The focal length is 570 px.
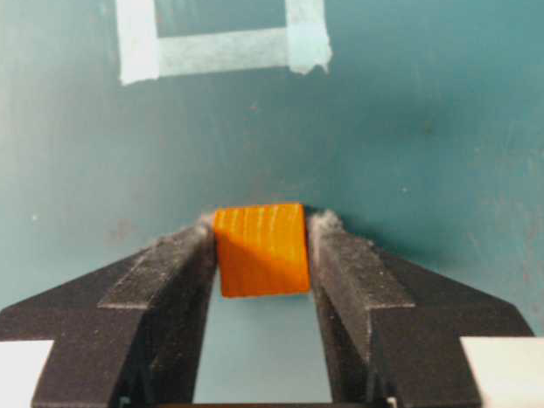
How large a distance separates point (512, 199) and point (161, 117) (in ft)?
0.362

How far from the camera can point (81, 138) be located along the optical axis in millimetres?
175

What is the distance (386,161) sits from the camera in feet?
0.572

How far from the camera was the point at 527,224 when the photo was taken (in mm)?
174

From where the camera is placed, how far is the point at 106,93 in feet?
0.575

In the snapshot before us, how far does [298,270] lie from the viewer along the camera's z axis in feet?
0.555

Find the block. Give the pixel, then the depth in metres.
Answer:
(260,248), 0.170 metres

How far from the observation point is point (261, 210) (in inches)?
6.76

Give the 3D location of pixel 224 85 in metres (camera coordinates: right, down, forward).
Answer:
(-0.015, -0.037, 0.175)

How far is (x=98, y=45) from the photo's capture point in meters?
0.176

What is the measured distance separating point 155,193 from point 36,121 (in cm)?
4.3

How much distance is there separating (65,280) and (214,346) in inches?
1.98

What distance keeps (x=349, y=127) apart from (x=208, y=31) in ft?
0.171

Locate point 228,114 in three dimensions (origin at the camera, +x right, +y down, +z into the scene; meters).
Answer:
(-0.013, -0.028, 0.175)

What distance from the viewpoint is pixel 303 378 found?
6.90 inches
